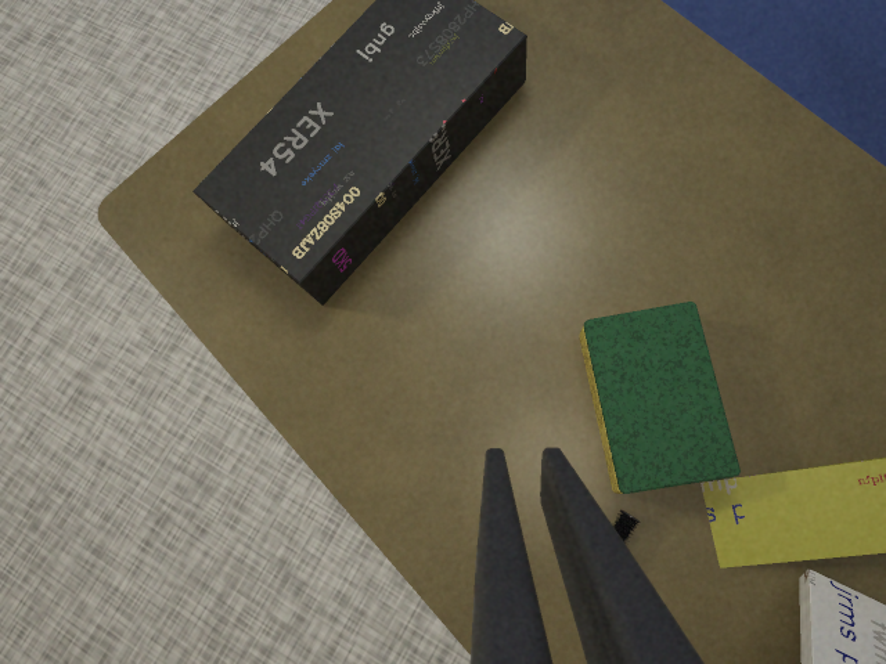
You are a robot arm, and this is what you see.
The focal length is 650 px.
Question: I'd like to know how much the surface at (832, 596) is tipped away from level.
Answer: ~41°

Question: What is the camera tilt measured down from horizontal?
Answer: ~75°

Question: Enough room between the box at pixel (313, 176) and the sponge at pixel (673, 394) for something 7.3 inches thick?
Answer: No

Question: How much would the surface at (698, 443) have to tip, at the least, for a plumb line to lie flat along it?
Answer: ~90°

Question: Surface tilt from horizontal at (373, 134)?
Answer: ~0°

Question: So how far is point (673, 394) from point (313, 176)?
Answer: ~8.9 inches

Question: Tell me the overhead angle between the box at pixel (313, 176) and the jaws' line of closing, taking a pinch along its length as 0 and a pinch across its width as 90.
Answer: ~48°

